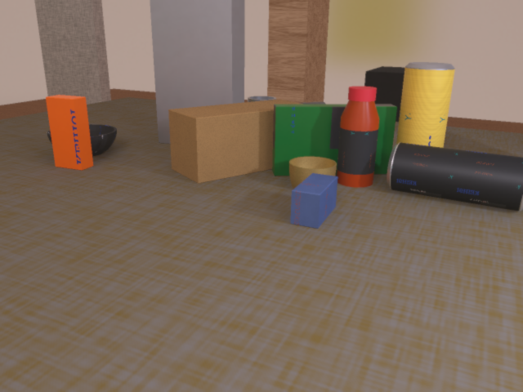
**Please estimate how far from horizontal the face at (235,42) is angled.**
Approximately 90°.

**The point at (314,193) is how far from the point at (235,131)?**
Approximately 170 millimetres.

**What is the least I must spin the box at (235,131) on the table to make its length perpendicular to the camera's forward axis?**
Approximately 36°.

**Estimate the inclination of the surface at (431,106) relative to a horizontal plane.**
Approximately 90°.

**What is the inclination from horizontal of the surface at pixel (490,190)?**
Approximately 83°.

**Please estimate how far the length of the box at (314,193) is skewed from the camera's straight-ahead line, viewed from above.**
Approximately 23°.

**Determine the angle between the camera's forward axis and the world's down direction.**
Approximately 70°.

